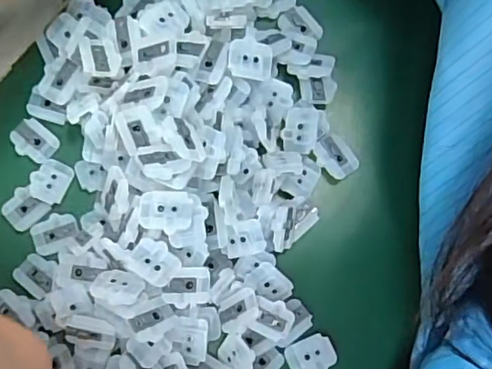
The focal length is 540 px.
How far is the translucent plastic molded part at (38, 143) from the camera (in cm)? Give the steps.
Opposite edges: (16, 127), (53, 157)
Physical span ≈ 2.3 cm
Span in the image = √((53 - 16)² + (157 - 127)²) = 48 px
Depth = focal length · physical span / span in the image = 540 · 2.3 / 48 = 25.9 cm
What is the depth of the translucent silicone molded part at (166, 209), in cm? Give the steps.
Opposite edges: (138, 212), (193, 212)
Physical span ≈ 2.2 cm
Span in the image = 193 - 138 = 55 px
Depth = focal length · physical span / span in the image = 540 · 2.2 / 55 = 21.6 cm
